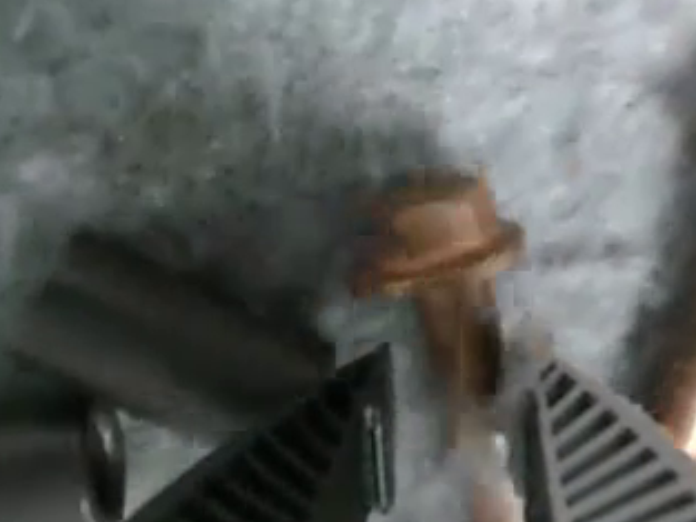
The distance of the point at (x=456, y=194) from the copper bolt at (x=448, y=285) is about 1.1 centimeters.
In camera coordinates, the copper bolt at (x=448, y=285) has a depth of 12.1 centimeters.
The actual distance between the point at (x=588, y=87) and the point at (x=323, y=47) is close to 3.3 centimeters.
The distance of the point at (x=281, y=345) from the point at (x=245, y=483) is about 1.7 centimeters.
Along the camera's viewing axis, the point at (x=323, y=47) is 12.3 centimeters out.
From the viewpoint of this photo, the point at (x=456, y=194) is 11.9 centimeters away.
